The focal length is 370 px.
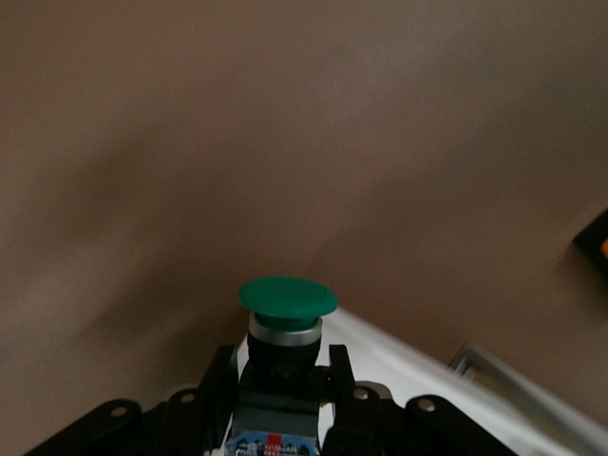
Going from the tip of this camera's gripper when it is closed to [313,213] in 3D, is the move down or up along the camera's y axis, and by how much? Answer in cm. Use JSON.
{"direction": "up", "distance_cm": 7.4}

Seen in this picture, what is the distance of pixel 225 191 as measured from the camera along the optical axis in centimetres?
31.0

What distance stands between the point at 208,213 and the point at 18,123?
0.544ft

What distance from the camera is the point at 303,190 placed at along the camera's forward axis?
0.316 m

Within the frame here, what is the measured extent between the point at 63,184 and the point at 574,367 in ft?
1.617

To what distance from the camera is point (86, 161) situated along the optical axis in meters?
0.299

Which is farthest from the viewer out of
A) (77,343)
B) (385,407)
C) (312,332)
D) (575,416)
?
(575,416)

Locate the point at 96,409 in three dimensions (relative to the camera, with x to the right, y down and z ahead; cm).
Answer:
(-6.2, 5.4, 10.8)

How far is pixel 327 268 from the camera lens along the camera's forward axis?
0.325 metres

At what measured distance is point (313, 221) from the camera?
1.048 feet

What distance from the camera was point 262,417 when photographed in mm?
143

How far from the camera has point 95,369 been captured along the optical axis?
0.321 m

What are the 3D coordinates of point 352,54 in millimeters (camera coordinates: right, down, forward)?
(39, -146, 304)

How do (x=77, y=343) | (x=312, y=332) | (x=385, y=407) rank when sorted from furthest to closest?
(x=77, y=343) → (x=312, y=332) → (x=385, y=407)

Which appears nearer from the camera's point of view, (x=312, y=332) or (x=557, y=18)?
(x=312, y=332)

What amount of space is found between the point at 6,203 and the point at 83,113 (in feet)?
0.323

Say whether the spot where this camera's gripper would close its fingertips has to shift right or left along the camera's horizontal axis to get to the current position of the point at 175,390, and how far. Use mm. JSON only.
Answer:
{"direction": "left", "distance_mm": 32}

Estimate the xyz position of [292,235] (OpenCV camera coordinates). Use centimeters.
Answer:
(-1.2, 0.5, 31.9)

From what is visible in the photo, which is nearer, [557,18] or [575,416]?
[557,18]

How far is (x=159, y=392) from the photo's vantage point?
32.7cm

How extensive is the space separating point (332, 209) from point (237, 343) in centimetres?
14.6

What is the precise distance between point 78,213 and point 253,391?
244 mm

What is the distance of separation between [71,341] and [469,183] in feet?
1.229

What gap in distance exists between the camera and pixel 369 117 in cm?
31.2

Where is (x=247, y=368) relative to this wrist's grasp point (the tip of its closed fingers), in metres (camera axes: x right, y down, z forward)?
(-0.014, -0.001, -0.010)

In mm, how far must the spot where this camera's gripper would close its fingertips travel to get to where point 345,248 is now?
172
